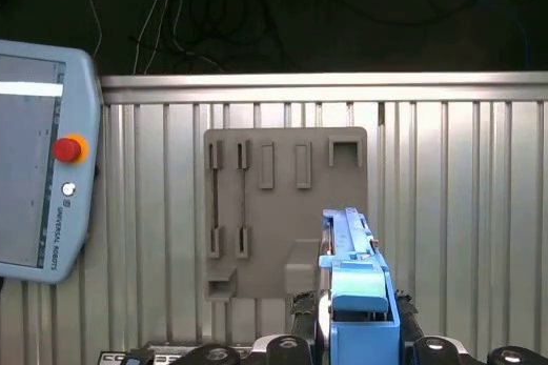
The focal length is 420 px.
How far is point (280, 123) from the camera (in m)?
0.532
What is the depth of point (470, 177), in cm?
52.5
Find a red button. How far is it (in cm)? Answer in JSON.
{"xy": [65, 149], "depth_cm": 48.8}
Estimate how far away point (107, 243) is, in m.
0.547
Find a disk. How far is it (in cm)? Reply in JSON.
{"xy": [360, 316], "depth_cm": 13.0}
